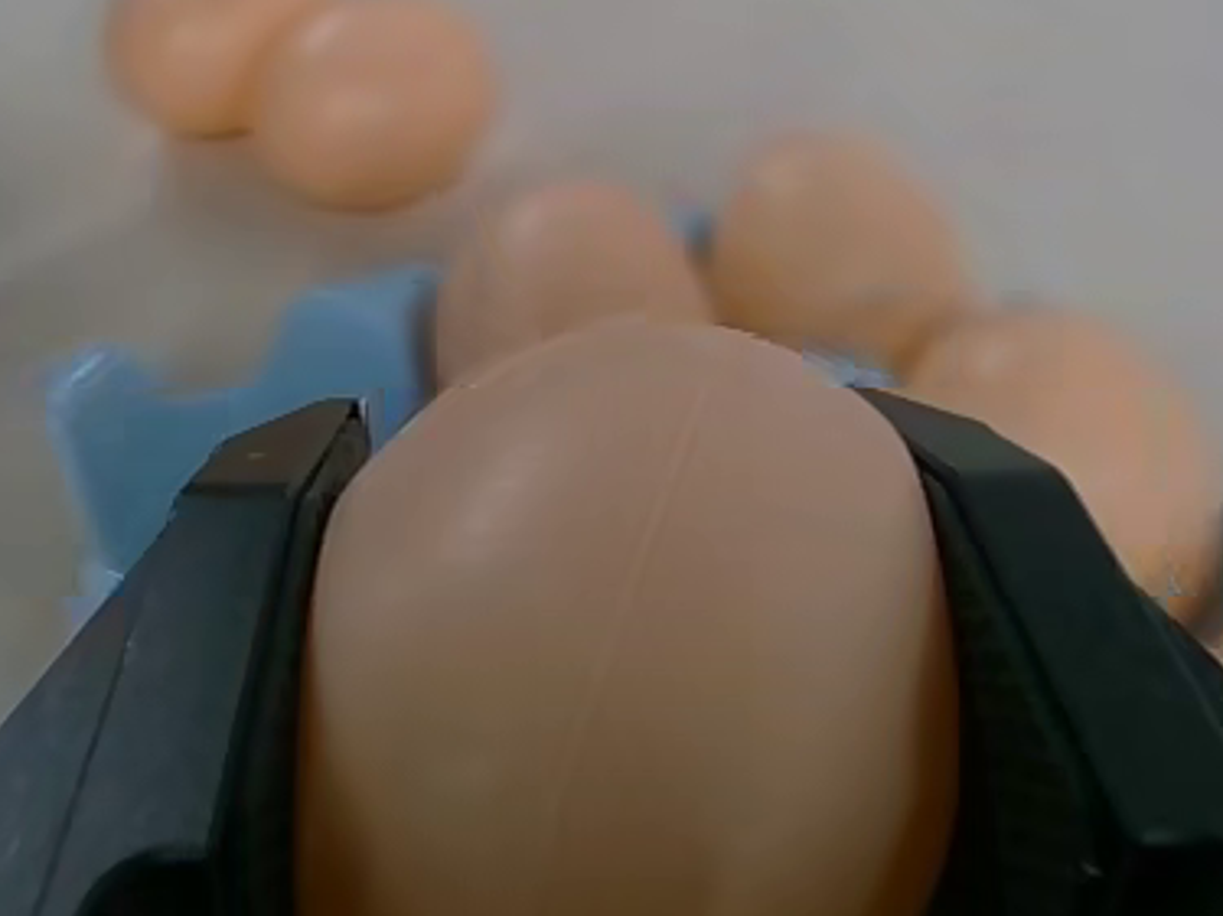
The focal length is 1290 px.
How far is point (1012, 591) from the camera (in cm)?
6.6
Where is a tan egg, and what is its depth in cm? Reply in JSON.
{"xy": [624, 800], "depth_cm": 6.1}
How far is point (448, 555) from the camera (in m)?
0.067
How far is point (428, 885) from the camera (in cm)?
6.2
